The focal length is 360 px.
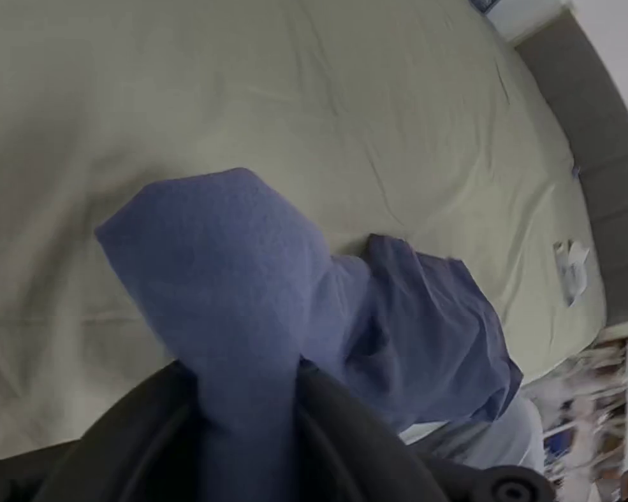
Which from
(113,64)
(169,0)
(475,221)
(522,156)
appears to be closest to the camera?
(113,64)

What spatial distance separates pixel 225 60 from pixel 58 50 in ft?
0.43

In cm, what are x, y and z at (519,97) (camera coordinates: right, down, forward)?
(59.3, -39.6, 85.4)

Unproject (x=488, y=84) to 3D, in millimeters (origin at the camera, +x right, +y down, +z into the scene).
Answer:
(402, -348, 695)

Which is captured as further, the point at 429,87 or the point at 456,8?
the point at 456,8

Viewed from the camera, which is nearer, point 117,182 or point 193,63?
point 117,182

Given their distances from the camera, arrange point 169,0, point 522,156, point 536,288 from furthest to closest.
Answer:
point 522,156 > point 536,288 > point 169,0

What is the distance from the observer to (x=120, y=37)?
0.647 feet

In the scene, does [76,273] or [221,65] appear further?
[221,65]

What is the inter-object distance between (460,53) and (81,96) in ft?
2.38

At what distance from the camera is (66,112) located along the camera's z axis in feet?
0.55

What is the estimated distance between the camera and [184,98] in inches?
8.78

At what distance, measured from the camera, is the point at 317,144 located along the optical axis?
0.973ft

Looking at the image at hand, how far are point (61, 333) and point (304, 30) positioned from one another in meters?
0.35

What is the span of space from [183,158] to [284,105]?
11.0 cm

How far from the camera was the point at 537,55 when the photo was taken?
110.0cm

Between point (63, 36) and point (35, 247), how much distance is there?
0.15 metres

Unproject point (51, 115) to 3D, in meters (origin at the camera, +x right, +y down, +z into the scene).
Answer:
(-0.153, -0.076, 0.162)

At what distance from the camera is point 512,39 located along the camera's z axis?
47.29 inches

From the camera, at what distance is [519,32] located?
3.827 ft

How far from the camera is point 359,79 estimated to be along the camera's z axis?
365 millimetres

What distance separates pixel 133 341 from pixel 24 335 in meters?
0.06

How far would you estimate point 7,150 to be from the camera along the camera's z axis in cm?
14.4
